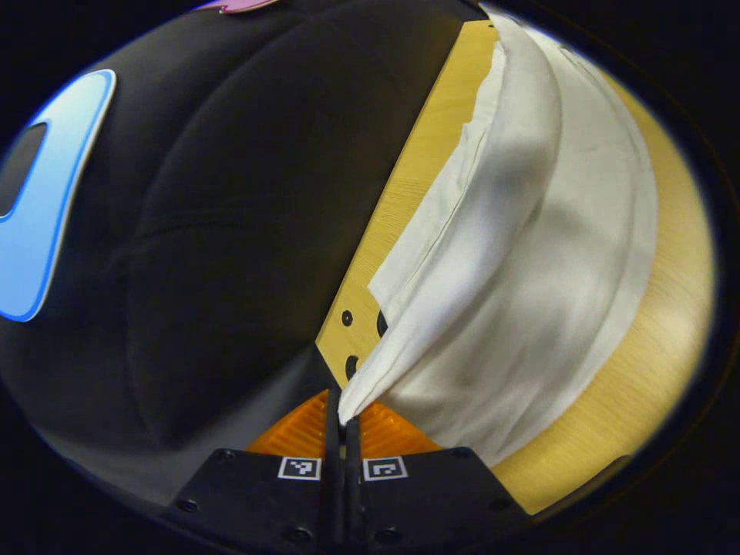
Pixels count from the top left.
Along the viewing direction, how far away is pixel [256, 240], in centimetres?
23.3 centimetres
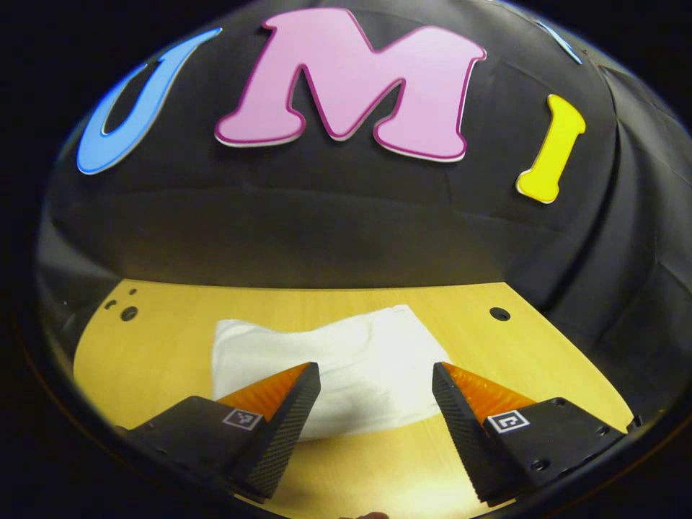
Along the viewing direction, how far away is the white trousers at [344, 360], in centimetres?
30.2 centimetres
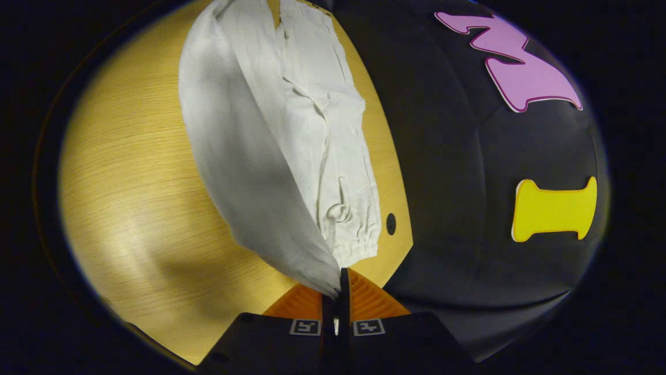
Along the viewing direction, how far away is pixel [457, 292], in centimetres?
38.6 centimetres
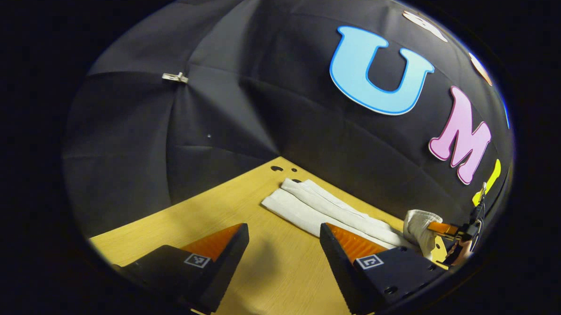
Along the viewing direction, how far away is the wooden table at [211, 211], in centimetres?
24.2 centimetres
